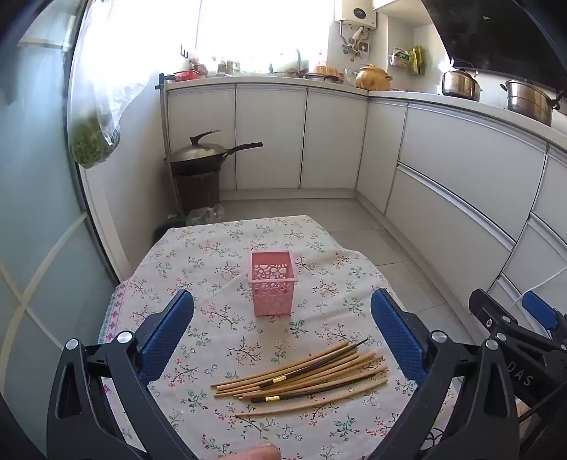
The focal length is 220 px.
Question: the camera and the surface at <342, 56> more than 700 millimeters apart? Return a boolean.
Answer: True

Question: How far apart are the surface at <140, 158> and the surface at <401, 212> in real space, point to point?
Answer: I'd say 126.7 centimeters.

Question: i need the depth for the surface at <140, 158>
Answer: The surface at <140, 158> sits about 75.8 centimeters away.

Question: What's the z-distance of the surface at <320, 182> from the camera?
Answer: Its depth is about 141.5 centimeters.

